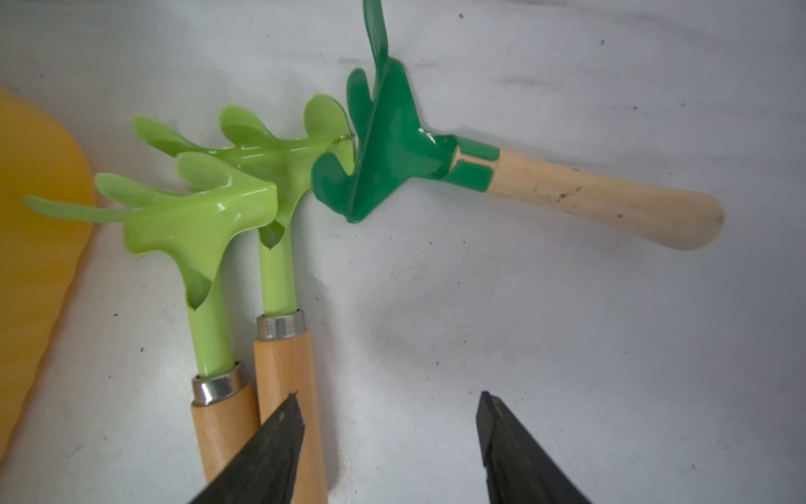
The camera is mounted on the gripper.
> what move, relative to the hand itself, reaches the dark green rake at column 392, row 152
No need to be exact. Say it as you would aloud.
One millimetre to the left; sixty-nine millimetres up; sixty-three millimetres forward
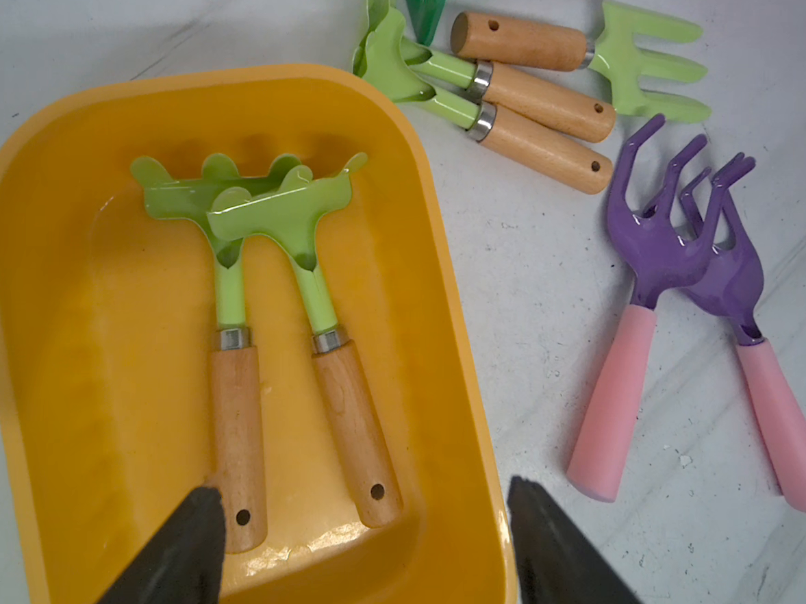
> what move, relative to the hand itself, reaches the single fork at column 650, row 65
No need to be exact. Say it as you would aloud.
One hundred eighty-nine millimetres to the right; forty-nine millimetres up; two hundred forty-seven millimetres forward
